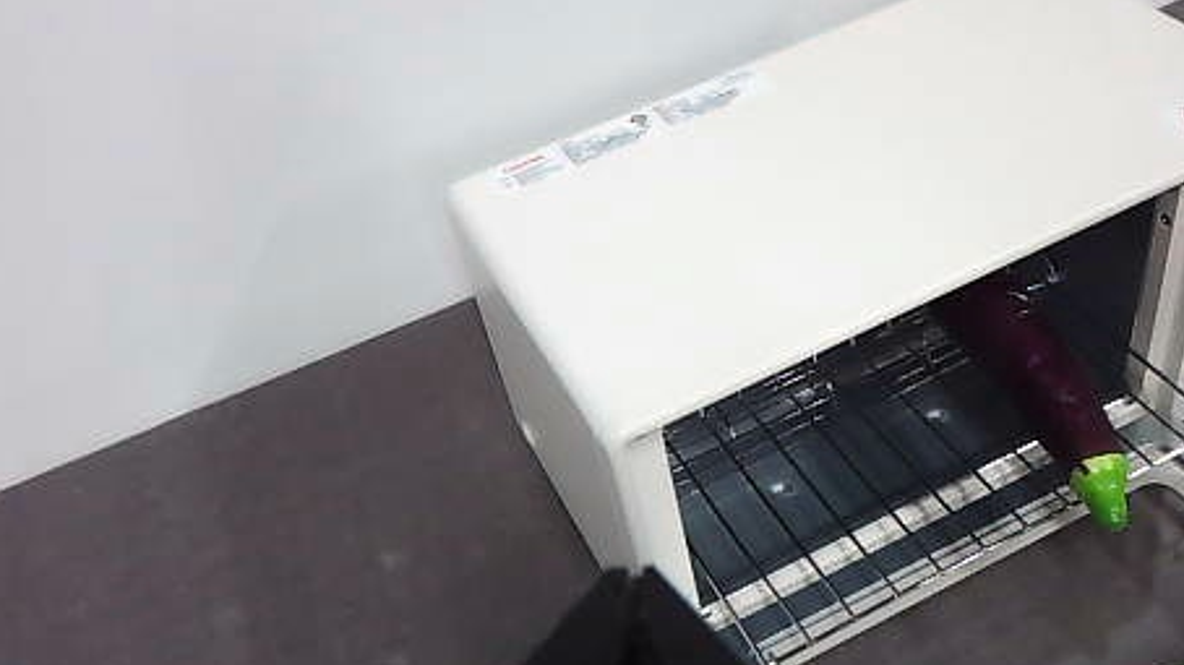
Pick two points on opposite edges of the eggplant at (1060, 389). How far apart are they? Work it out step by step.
True size: about 3.4 cm
Edges: (1025, 418), (1085, 370)
Size in the image = sqrt((1085 - 1025)^2 + (418 - 370)^2) = 77 px
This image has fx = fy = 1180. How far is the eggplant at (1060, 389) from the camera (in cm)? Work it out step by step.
Depth = focal length * true size / size in the image = 1180 * 3.4 / 77 = 52.1 cm
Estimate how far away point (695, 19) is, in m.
0.812
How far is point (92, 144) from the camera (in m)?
0.693
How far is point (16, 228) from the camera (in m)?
0.703
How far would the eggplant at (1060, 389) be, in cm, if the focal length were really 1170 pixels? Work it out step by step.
Depth = focal length * true size / size in the image = 1170 * 3.4 / 77 = 51.7 cm
